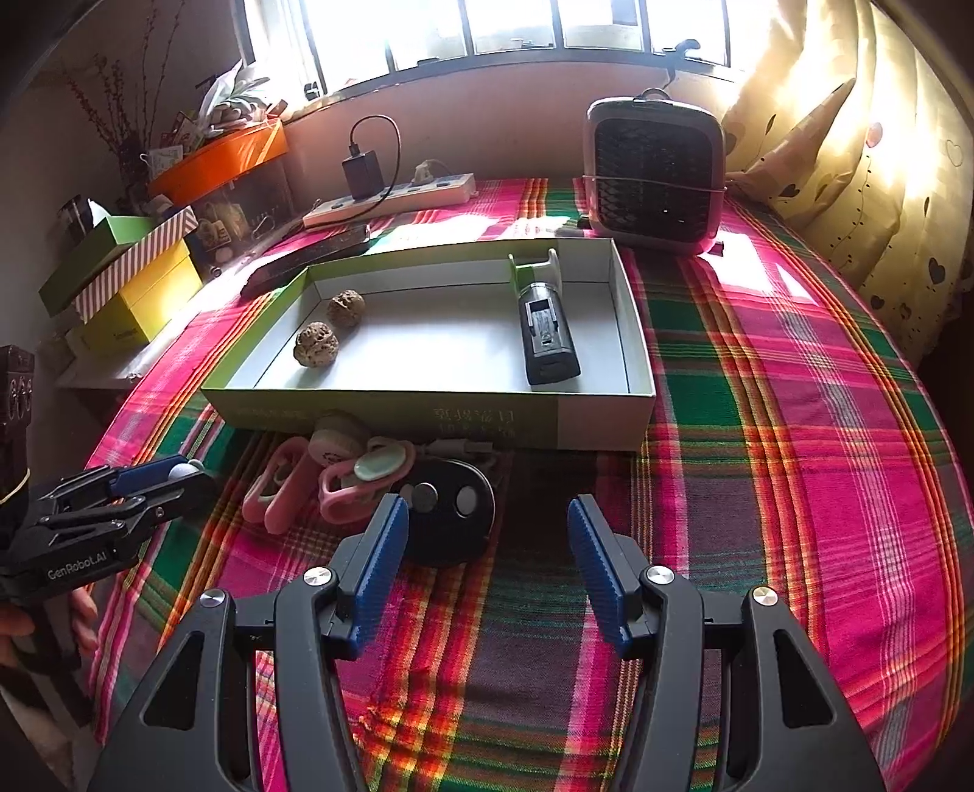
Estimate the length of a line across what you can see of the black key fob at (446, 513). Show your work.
Actual size ~ 4.1 cm
Edge pixels: (434, 457), (457, 564)
Size in pixels = sqrt((457 - 434)**2 + (564 - 457)**2) = 109 px
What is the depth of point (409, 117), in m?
0.471
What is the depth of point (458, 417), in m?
0.149
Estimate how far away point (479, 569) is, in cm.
13.2
